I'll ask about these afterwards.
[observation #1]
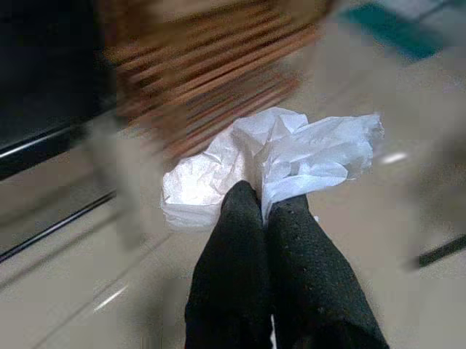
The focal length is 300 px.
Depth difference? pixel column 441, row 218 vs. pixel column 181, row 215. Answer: 0.769 m more distance.
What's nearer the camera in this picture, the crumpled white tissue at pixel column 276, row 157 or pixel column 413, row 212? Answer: Should be the crumpled white tissue at pixel column 276, row 157.
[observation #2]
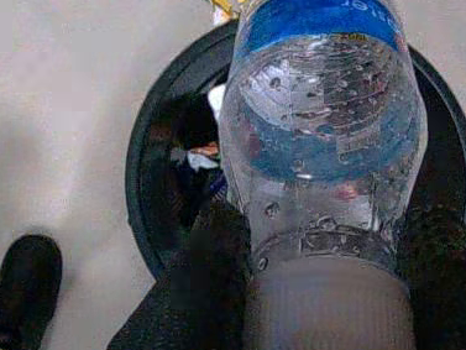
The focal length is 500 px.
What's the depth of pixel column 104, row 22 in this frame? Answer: 0.633 m, roughly.
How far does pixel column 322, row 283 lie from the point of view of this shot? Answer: Roughly 0.075 m from the viewpoint.
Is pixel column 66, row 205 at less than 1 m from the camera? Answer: yes
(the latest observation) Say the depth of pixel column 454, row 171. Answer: 0.363 m.
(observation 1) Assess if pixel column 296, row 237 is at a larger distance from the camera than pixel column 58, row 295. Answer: no
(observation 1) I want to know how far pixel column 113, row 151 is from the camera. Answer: Pixel column 113, row 151 sits about 0.854 m away.
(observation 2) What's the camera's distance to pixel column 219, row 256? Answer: Maybe 0.078 m.
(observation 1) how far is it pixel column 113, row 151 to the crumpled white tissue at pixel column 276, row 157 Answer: It comes to 0.851 m.
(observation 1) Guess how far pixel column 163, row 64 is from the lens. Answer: About 0.533 m.
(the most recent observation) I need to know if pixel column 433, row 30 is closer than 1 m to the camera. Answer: yes
